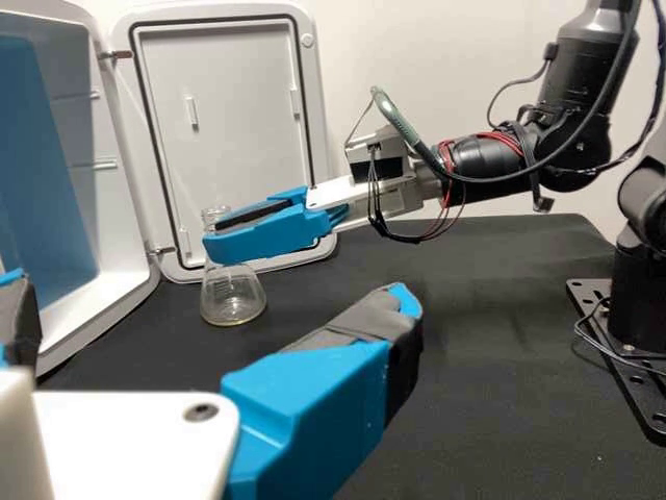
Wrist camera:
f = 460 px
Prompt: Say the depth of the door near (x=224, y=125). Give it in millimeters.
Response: 620 millimeters

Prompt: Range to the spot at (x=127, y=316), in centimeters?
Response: 57.4 centimeters

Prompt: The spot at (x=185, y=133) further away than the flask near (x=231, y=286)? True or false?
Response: True

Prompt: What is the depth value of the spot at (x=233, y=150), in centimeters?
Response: 63.3 centimeters

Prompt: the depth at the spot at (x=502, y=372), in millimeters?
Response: 401 millimeters

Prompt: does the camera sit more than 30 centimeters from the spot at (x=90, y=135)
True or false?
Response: True

